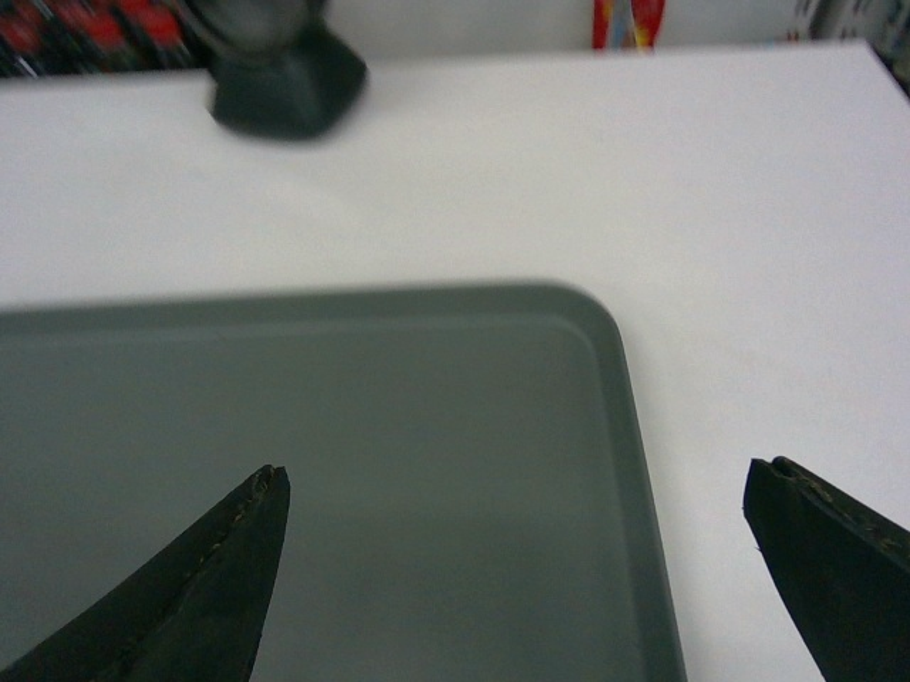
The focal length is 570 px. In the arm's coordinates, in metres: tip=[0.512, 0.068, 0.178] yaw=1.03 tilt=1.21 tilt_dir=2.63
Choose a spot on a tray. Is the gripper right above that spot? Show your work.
Tray: pixel (450, 426)
Spot straight below the gripper: (516, 625)
Error right in the image ≈ -0.024 m
Error up in the image ≈ 0.074 m
Image right, in the arm's axes = (cos(yaw), sin(yaw)) = (cos(1.03), sin(1.03)) = (0.515, 0.857)
Image up, in the arm's axes = (-sin(yaw), cos(yaw)) = (-0.857, 0.515)
Move = error right · image right + error up · image up = -0.024 · (0.515, 0.857) + 0.074 · (-0.857, 0.515) = (-0.076, 0.018) m
New position = tip + move = (0.512, 0.068) + (-0.076, 0.018) = (0.436, 0.086) m
Distance to move = √((-0.076)² + 0.018²) = 0.078 m
Lined up (within 0.02 m)? 0.078 ≥ 0.02, so no
